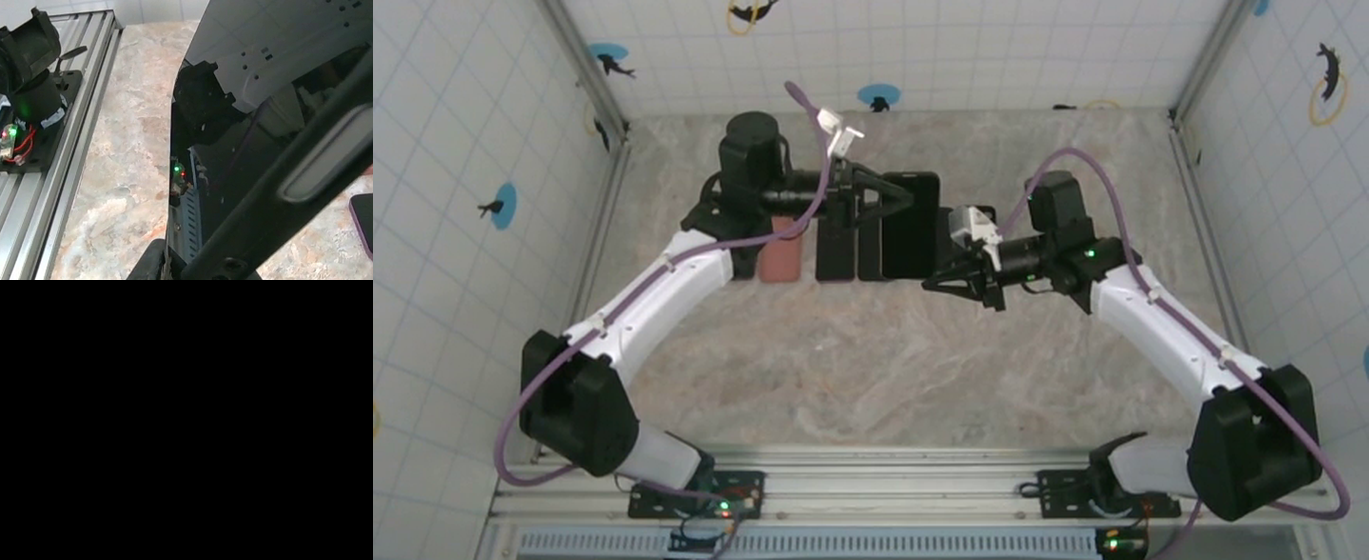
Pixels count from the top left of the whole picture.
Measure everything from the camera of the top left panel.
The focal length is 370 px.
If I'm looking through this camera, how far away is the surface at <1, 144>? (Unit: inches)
17.9 inches, roughly.
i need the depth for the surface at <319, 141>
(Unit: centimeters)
4.6 centimeters from the camera.
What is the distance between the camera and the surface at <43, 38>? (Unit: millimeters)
Around 425 millimeters.
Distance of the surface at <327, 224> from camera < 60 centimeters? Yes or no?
yes
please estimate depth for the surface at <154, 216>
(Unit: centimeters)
I'd say 38.5 centimeters.
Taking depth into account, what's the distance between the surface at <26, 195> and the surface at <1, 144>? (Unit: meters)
Estimated: 0.080 meters.
